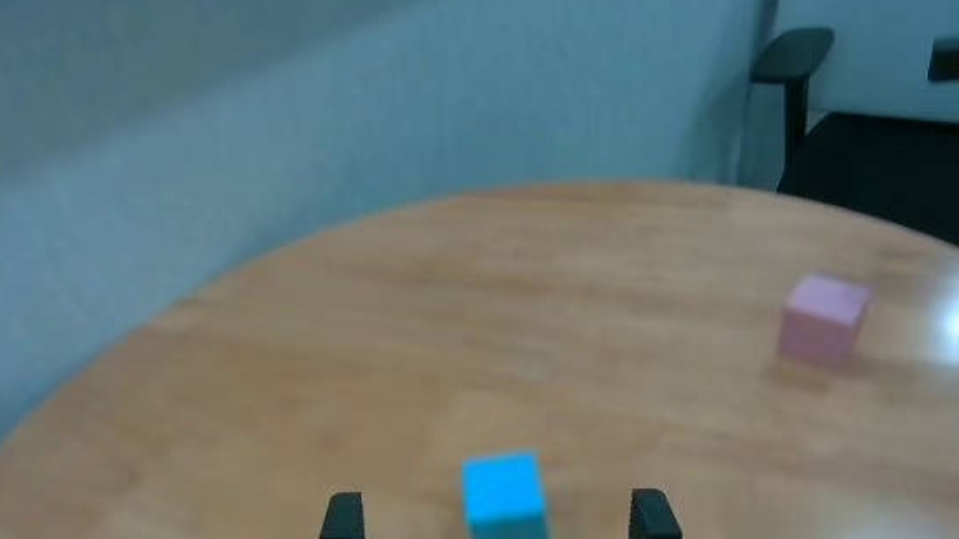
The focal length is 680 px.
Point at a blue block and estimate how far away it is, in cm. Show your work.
Pixel: (506, 508)
Edge pixels: (466, 513), (545, 501)
Size in pixels = √((545 - 466)² + (513 - 501)²) = 80 px
Real size ≈ 3.0 cm
Depth = focal length × real size / size in pixels = 680 × 3.0 / 80 = 25.5 cm
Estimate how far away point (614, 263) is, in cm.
42.3
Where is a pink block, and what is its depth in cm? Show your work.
Pixel: (822, 315)
Edge pixels: (808, 361), (834, 278)
Size in pixels = √((834 - 808)² + (361 - 278)²) = 87 px
Real size ≈ 4.2 cm
Depth = focal length × real size / size in pixels = 680 × 4.2 / 87 = 32.8 cm
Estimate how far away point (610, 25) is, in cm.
81.9
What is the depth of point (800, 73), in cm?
100.8
